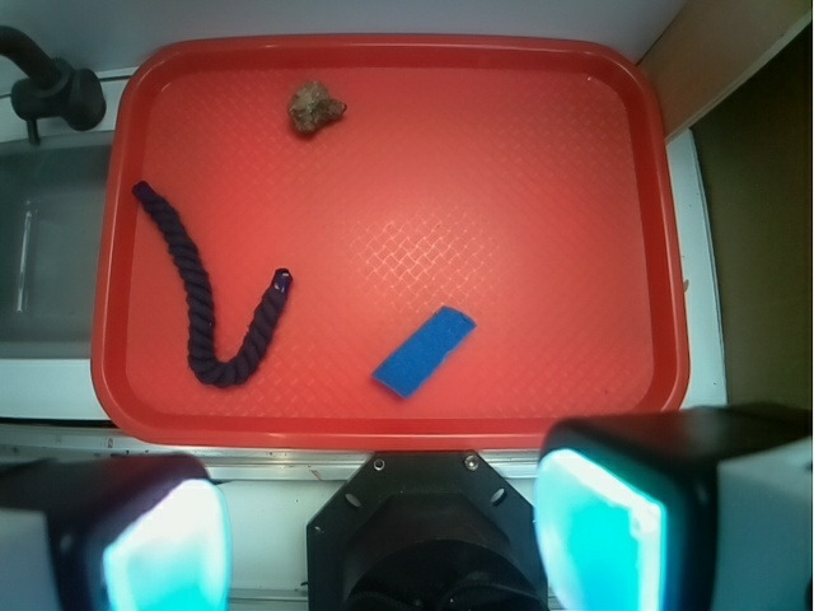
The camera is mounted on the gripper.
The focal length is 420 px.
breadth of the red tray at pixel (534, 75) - 39.9 centimeters
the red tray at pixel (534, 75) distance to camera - 30.9 centimeters
